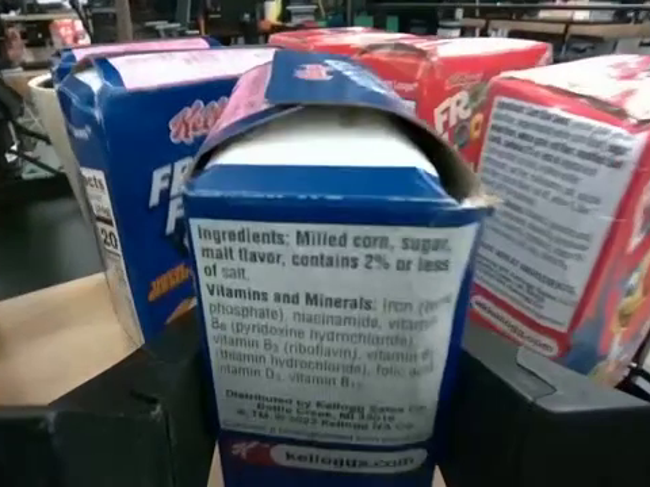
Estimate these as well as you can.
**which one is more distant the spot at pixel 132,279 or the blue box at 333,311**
The spot at pixel 132,279

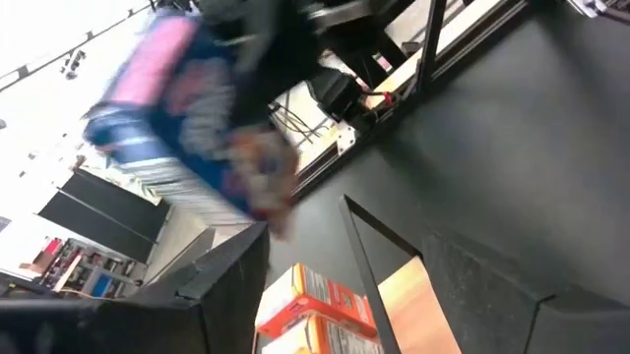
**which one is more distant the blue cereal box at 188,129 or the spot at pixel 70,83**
The spot at pixel 70,83

